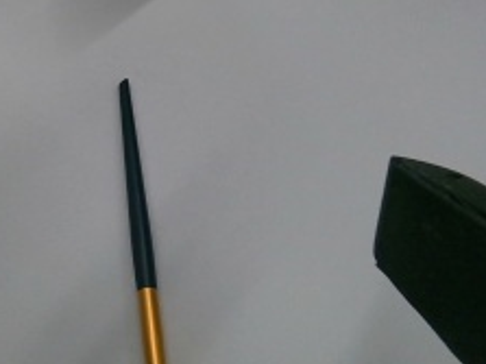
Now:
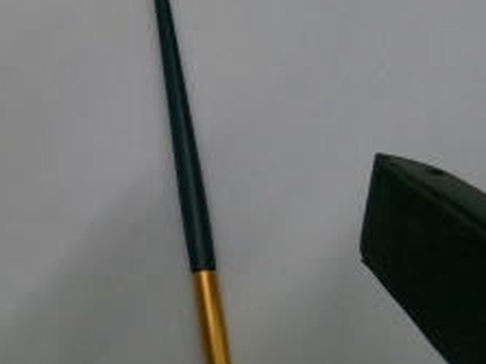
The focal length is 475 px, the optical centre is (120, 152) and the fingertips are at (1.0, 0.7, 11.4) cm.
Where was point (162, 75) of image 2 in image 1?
[121, 144]
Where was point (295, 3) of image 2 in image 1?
[226, 99]
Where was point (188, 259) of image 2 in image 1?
[135, 280]
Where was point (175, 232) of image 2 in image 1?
[127, 264]
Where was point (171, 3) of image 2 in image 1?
[131, 96]
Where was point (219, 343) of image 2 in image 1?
[156, 346]
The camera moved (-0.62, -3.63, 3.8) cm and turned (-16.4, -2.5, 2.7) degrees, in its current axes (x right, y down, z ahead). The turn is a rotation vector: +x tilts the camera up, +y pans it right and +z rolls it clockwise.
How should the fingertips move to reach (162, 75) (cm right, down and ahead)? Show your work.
Same point in image 1: (121, 144)
Lens distortion: small
Corrected for the turn = (121, 144) rotated by (16.4, 2.5, -2.7) degrees = (139, 3)
Parallax in y = 3 - 75 = -72 px
Pixels from centre = 3 - 152 = -149 px
Depth = (focal length * move down - pixels from centre * move ahead) / parallax = (475 * (-3.63) - (-149) * 3.8) / (-72) = (-1724.25 - (-566.2)) / (-72) = -1158.05 / (-72) = 16.1 cm
Right of the camera = (x - centre x) * depth / focal length = (162 - 120) * 16.1 / 475 = 1.4 cm
Down from the camera = (y - centre y) * depth / focal length = (75 - 152) * 16.1 / 475 = -2.6 cm
Offset = (right, down, depth) - fingertips = (1.4, -2.6, 16.1) - (1.0, 0.7, 11.4) = (0.4, -3.3, 4.7) cm
Between the fingers? no
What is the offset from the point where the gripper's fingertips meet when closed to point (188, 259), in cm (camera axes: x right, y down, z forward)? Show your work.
Same point in image 1: (135, 280)
Lens distortion: small
Corrected for the turn = (135, 280) rotated by (16.4, 2.5, -2.7) degrees = (158, 140)
Parallax in y = 140 - 259 = -119 px
Pixels from centre = 140 - 152 = -12 px
Depth = (focal length * move down - pixels from centre * move ahead) / parallax = (475 * (-3.63) - (-12) * 3.8) / (-119) = (-1724.25 - (-45.6)) / (-119) = -1678.65 / (-119) = 14.1 cm
Right of the camera = (x - centre x) * depth / focal length = (188 - 120) * 14.1 / 475 = 2.0 cm
Down from the camera = (y - centre y) * depth / focal length = (259 - 152) * 14.1 / 475 = 3.2 cm
Offset = (right, down, depth) - fingertips = (2.0, 3.2, 14.1) - (1.0, 0.7, 11.4) = (1.0, 2.5, 2.7) cm
Between the fingers? no
